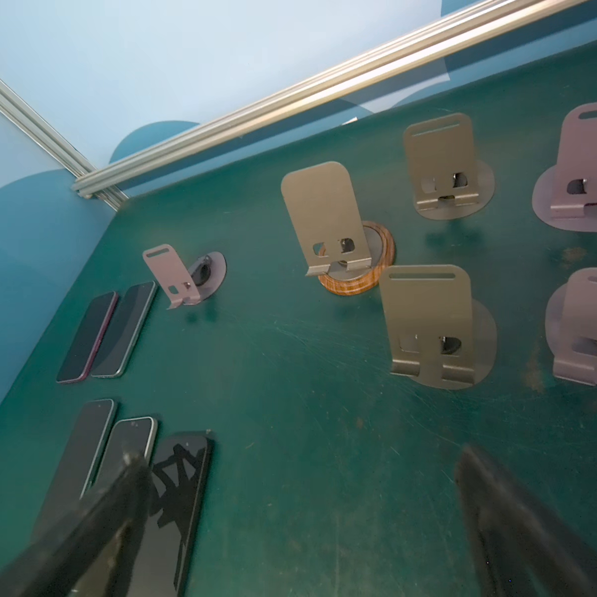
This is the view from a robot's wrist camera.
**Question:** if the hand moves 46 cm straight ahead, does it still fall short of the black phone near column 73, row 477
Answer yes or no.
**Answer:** No.

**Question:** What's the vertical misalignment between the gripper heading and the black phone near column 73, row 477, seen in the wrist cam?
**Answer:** Down by 29.6 cm.

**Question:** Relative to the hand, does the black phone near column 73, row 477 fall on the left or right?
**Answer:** Left.

